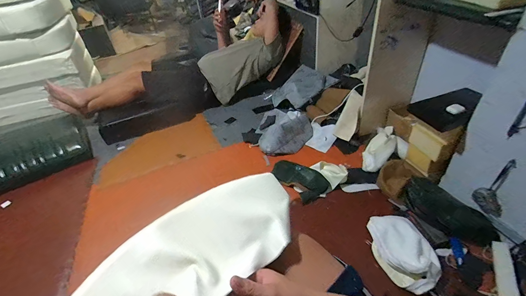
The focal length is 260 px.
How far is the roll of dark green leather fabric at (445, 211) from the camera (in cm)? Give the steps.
Edge pixels: (407, 182), (498, 241)
Actual span ≈ 41.9 cm
Span in the image = √((498 − 407)² + (241 − 182)²) = 108 px
Depth = focal length × actual span / span in the image = 260 × 41.9 / 108 = 100.9 cm
